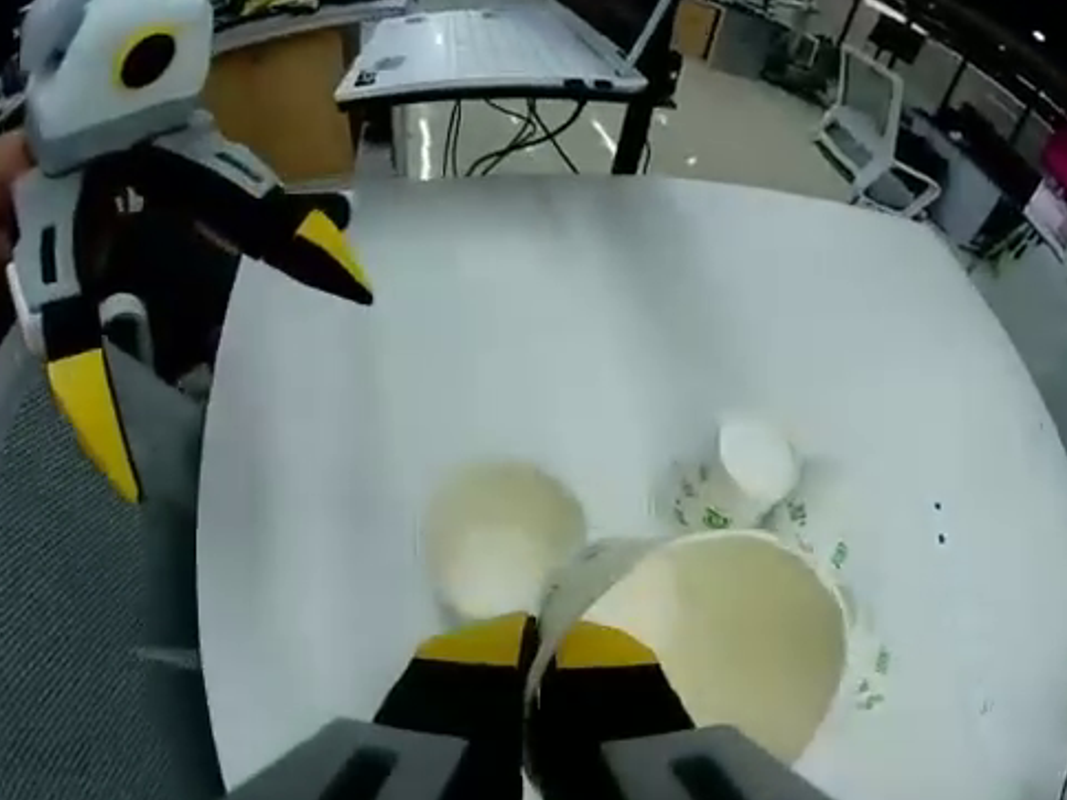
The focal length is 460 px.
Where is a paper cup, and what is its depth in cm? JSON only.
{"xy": [503, 523], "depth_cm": 19.2}
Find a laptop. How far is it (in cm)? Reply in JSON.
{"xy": [572, 42], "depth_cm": 38.7}
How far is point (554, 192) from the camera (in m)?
0.47
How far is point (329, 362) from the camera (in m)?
0.32
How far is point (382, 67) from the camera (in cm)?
33.7
